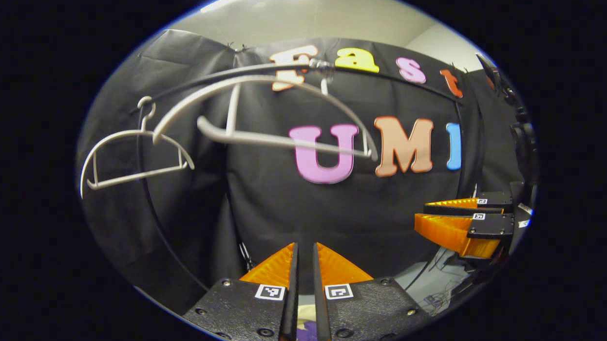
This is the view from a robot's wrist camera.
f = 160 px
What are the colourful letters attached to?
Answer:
A black cloth backdrop
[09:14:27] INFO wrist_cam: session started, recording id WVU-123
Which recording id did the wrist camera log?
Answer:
WVU-123
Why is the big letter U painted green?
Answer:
The big letter U isn't green; it's pinkish purple.
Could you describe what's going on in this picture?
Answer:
A fisheye view shows a gripper with orange and black fingers in front of a black cloth backdrop. Colourful letters spell out "Fast UMI" on the cloth, and pale hangers are in view on the left. Another similar orange and black gripper is visible on the right.
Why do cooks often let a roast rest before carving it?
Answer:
Resting lets the juices settle back into the meat, so less runs out when it's cut.
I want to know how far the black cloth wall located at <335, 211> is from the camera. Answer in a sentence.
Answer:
The black cloth wall located at <335, 211> sits 24.9 inches from the camera.
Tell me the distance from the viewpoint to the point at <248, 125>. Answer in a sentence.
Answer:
From the look of it, the point at <248, 125> is 27.0 inches from the camera.
